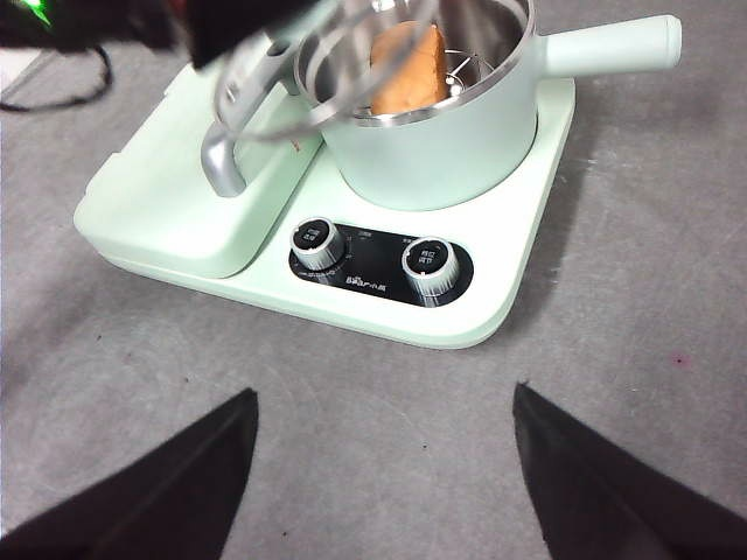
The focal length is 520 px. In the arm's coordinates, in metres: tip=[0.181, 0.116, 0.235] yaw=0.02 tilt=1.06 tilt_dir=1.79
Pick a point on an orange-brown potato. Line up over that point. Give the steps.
Orange-brown potato: at (406, 67)
Where the gripper would land: below the image
Offset right in the image ≈ -0.012 m
Offset up in the image ≈ 0.274 m
Image right, in the arm's axes = (cos(yaw), sin(yaw)) = (cos(0.02), sin(0.02)) = (1.000, 0.020)
Image up, in the arm's axes = (-sin(yaw), cos(yaw)) = (-0.020, 1.000)
Move = offset right × image right + offset up × image up = -0.012 × (1.000, 0.020) + 0.274 × (-0.020, 1.000) = (-0.017, 0.274) m
New position = tip + move = (0.181, 0.116) + (-0.017, 0.274) = (0.164, 0.390) m
Length of the move = √((-0.017)² + 0.274²) = 0.275 m
Lined up before moving (within 0.02 m)? 0.275 ≥ 0.02, so no
